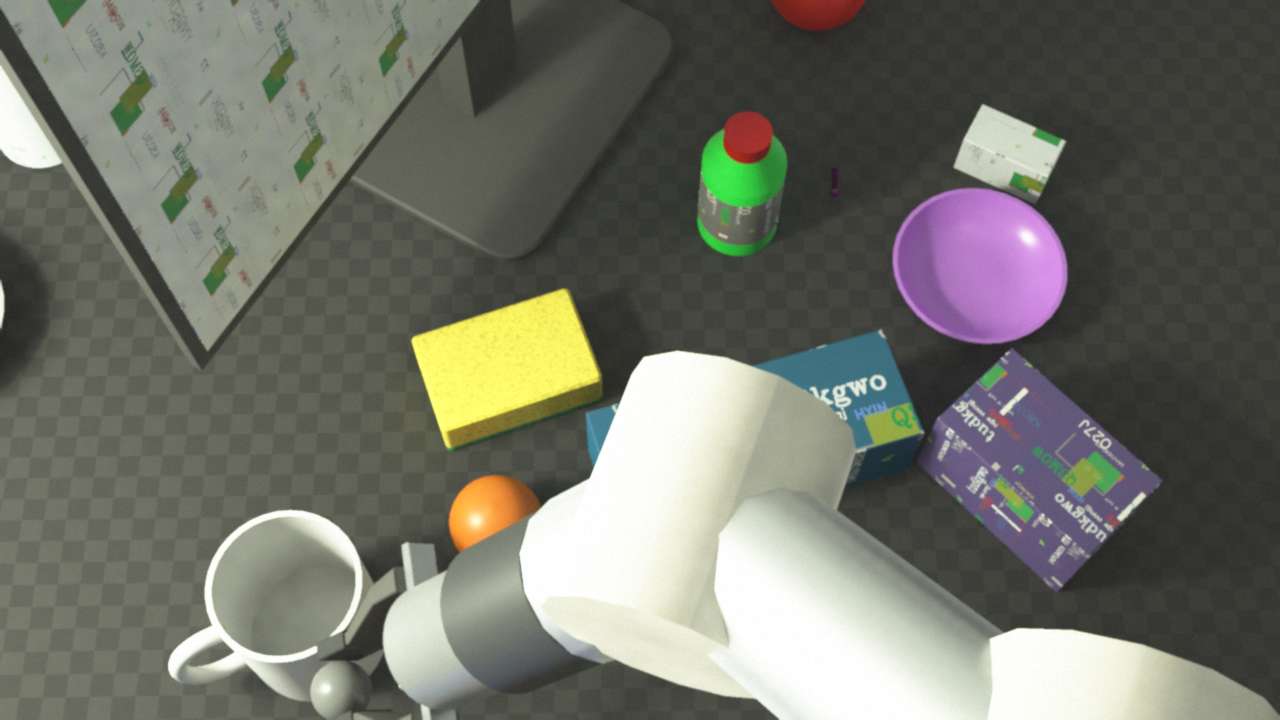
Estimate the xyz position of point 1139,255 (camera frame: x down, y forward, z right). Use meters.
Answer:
(-0.071, 1.073, 0.337)

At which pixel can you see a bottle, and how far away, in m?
[741, 185], 0.995 m

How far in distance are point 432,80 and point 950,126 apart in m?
0.364

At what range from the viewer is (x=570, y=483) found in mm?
1006

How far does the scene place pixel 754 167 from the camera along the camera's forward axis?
0.988 meters

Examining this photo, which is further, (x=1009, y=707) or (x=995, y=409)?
(x=995, y=409)

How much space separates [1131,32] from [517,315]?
49.8 cm

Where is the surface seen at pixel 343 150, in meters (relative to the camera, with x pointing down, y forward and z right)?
(-0.121, 0.919, -0.172)

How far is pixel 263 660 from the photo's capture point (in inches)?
33.64

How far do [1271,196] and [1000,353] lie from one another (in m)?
0.230

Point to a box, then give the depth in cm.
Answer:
(1009, 154), 106.1 cm

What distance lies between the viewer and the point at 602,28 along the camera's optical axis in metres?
1.133

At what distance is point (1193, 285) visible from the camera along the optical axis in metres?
1.064

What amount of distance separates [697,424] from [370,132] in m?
0.417

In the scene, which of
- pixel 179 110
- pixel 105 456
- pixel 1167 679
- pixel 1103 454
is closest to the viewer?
pixel 1167 679

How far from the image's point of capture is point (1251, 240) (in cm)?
107.8

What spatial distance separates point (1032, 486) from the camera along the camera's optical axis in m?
0.926

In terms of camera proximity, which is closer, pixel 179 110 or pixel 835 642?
pixel 835 642

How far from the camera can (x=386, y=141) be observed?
1094 millimetres
